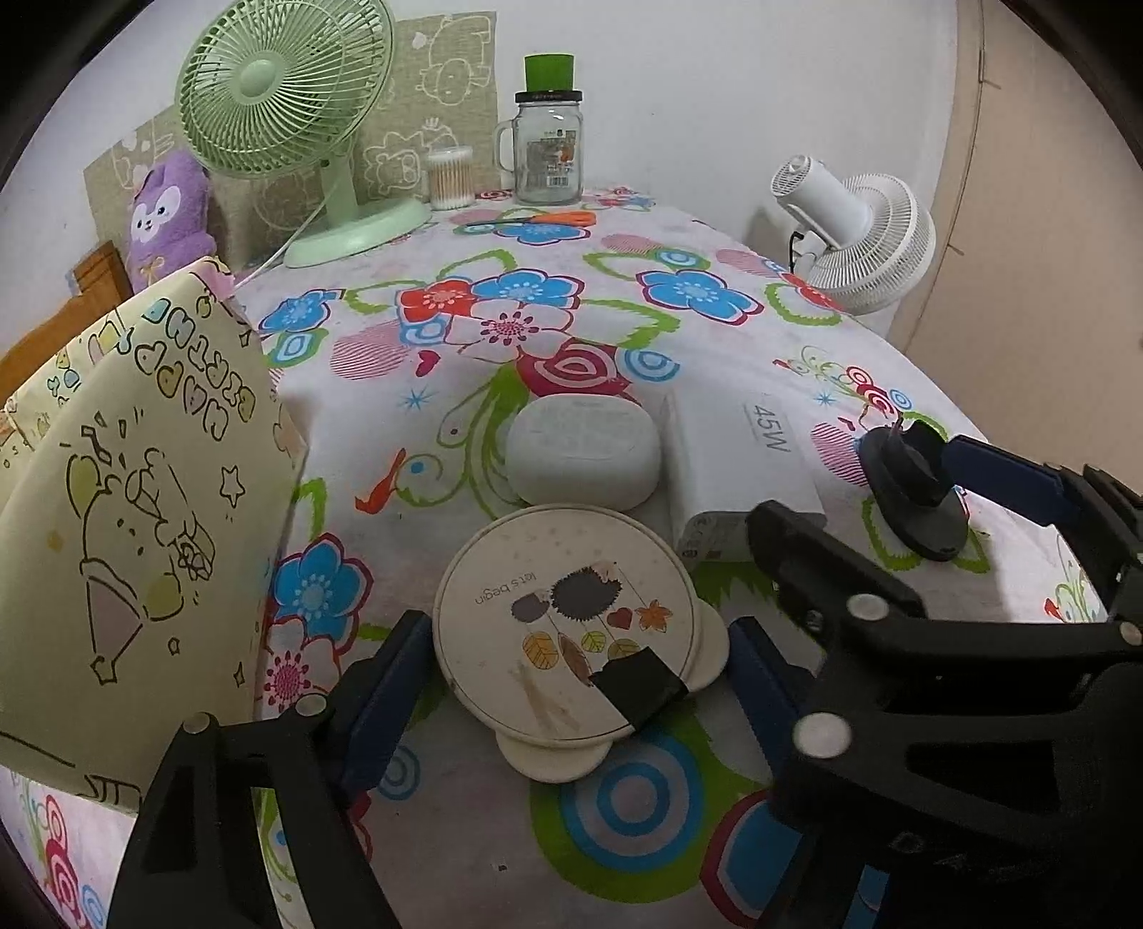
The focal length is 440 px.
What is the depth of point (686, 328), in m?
0.22
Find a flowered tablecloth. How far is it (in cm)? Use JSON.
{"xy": [644, 301], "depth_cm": 24.5}
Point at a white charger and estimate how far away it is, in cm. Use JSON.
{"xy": [736, 472], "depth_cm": 12.5}
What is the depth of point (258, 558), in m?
0.12
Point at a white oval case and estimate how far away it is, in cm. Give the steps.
Location: (583, 461)
Endpoints: (505, 445), (661, 457)
Span in the image = √((661 − 505)² + (457 − 445)²) = 156 px
Physical span ≈ 5.1 cm
Distance = focal length × physical span ÷ span in the image = 440 × 5.1 ÷ 156 = 14.4 cm
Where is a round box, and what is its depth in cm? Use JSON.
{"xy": [565, 629], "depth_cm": 11.1}
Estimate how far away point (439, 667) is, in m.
0.11
